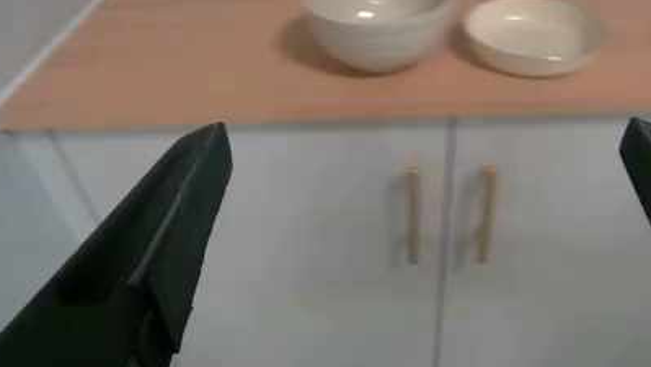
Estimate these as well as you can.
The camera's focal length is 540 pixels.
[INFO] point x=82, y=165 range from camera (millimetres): 526
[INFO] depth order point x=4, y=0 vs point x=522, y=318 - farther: point x=522, y=318
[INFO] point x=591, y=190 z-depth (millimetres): 529
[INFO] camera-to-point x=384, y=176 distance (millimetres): 527
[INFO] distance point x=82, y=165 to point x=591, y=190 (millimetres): 503
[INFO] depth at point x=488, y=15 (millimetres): 522
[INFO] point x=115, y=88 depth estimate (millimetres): 497
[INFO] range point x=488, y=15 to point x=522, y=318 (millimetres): 414
